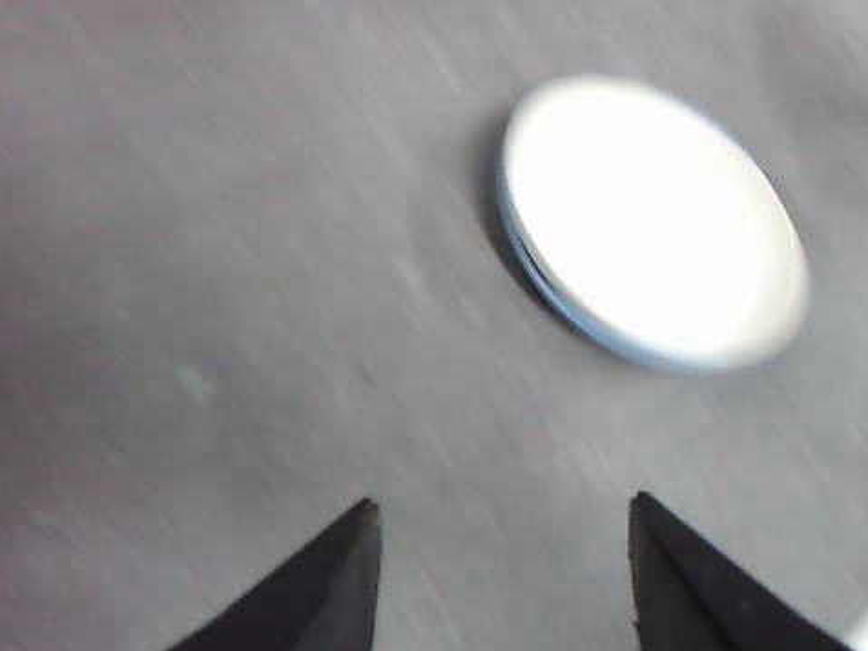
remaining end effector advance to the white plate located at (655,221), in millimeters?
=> 416 mm
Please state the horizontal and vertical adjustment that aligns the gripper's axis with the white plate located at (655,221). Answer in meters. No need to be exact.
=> right by 0.09 m and down by 0.05 m
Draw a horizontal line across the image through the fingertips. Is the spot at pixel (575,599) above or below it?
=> below
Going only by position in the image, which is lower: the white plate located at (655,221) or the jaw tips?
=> the jaw tips
